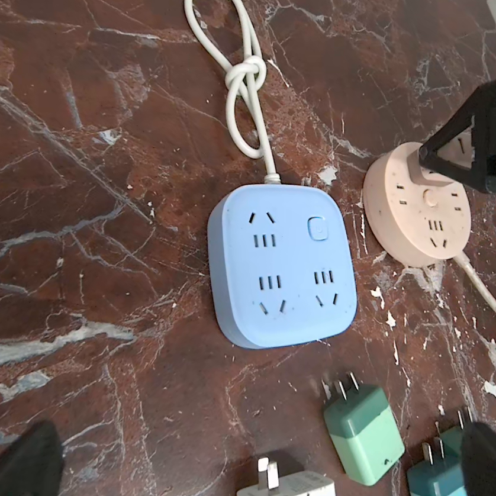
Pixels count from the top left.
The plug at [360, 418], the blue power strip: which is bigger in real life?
the blue power strip

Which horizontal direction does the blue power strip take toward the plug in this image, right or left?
right

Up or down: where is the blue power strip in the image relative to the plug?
up

